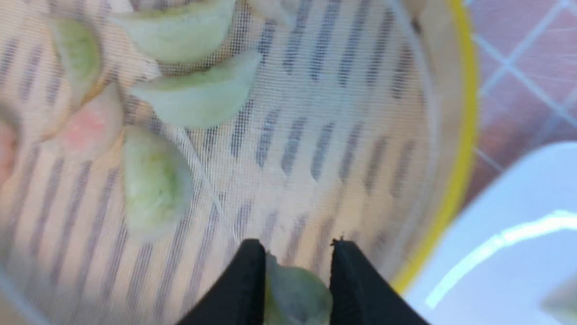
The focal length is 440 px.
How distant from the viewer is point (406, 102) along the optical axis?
0.718 ft

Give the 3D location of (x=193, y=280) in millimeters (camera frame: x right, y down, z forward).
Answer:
(-47, 58, 215)

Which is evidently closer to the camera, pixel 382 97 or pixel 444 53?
pixel 444 53

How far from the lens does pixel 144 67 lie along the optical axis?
0.210 m

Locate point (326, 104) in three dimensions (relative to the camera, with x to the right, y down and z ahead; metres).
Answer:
(0.019, -0.029, 0.219)

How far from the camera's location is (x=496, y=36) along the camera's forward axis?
0.808 ft

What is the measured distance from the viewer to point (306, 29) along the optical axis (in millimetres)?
220

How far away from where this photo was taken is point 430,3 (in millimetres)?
195

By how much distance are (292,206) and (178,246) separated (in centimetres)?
5.9

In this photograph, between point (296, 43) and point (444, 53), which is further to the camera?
point (296, 43)

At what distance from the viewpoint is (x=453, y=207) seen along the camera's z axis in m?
0.181

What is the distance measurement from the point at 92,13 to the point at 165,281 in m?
0.135

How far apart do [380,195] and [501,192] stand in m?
0.060

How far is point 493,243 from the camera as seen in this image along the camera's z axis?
22.9 cm

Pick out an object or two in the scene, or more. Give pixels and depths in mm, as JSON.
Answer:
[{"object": "pale green dumpling", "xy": [294, 299], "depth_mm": 103}]

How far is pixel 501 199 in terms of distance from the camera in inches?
8.69

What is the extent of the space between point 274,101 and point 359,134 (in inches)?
1.81
